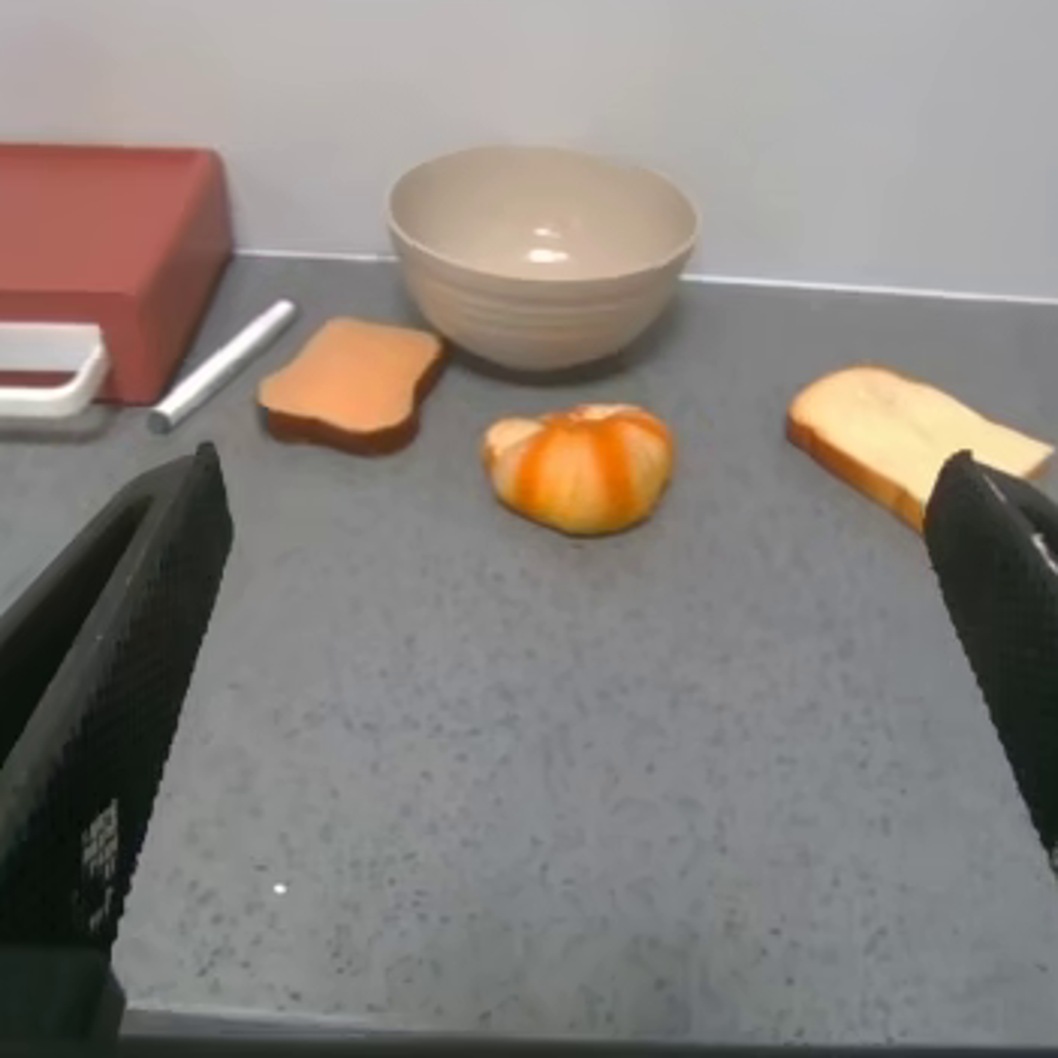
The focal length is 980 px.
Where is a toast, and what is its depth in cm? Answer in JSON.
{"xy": [345, 393], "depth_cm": 58.0}
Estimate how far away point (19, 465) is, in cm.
55.8
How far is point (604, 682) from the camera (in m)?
0.453
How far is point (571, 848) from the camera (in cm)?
39.0
